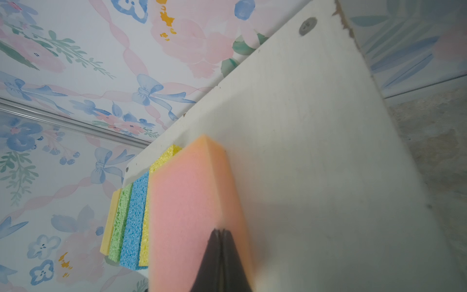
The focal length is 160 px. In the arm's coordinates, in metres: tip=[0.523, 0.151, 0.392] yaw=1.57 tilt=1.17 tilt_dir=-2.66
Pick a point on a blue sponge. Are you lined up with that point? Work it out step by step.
Blue sponge: at (133, 230)
Spot straight below the gripper: (245, 239)
Gap right in the picture ≈ -0.199 m
Gap up in the picture ≈ 0.011 m
Picture right, in the arm's axes = (cos(yaw), sin(yaw)) = (cos(1.57), sin(1.57)) = (0.001, 1.000)
Picture up, in the arm's axes = (-sin(yaw), cos(yaw)) = (-1.000, 0.001)
Move = gap right × picture right + gap up × picture up = -0.199 × (0.001, 1.000) + 0.011 × (-1.000, 0.001) = (-0.011, -0.199) m
Target = tip + move = (0.523, 0.151) + (-0.011, -0.199) = (0.512, -0.048) m
Distance to move = √((-0.011)² + (-0.199)²) = 0.199 m
Lined up (within 0.02 m)? 0.199 ≥ 0.02, so no
